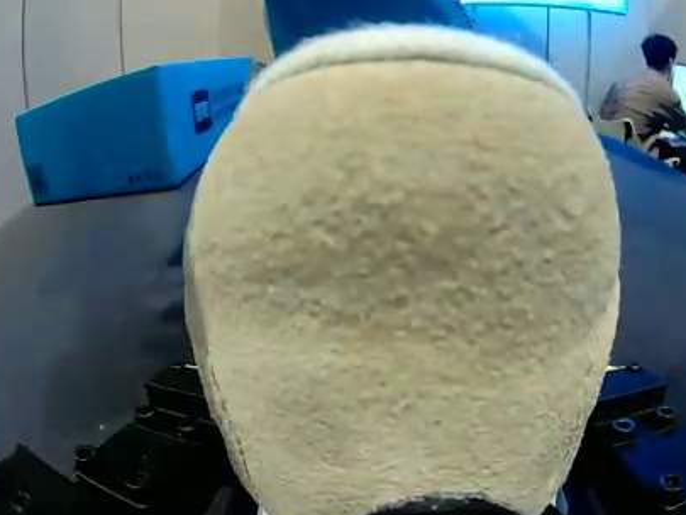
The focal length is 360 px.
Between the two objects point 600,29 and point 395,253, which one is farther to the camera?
point 600,29

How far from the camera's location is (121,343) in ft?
0.56

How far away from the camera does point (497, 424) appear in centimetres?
4.7

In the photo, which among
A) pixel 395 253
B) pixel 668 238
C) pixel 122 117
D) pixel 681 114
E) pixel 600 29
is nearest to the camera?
pixel 395 253

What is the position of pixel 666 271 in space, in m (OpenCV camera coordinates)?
(0.206, 0.018, 0.163)

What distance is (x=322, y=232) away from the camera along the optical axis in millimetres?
45

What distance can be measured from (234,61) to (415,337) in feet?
2.02

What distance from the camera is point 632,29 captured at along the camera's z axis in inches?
54.55

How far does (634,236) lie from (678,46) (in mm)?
2737

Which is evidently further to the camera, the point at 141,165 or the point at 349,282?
the point at 141,165

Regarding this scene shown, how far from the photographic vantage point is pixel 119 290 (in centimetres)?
21.4

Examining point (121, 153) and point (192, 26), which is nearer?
point (121, 153)

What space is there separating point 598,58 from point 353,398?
8.252 feet

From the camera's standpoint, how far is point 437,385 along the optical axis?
0.05 meters

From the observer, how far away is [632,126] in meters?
1.27

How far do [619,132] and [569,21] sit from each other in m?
0.81

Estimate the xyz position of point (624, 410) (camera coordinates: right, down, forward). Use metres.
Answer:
(0.058, 0.037, 0.055)

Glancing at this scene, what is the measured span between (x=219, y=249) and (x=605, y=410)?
0.265 ft

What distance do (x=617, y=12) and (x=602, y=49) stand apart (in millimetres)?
590

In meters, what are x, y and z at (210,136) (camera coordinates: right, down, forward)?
(-0.193, -0.163, 0.465)

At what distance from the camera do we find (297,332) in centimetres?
5.0

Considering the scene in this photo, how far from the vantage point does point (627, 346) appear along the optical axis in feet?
0.42

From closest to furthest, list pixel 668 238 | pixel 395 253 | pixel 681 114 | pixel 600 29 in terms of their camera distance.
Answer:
1. pixel 395 253
2. pixel 668 238
3. pixel 681 114
4. pixel 600 29
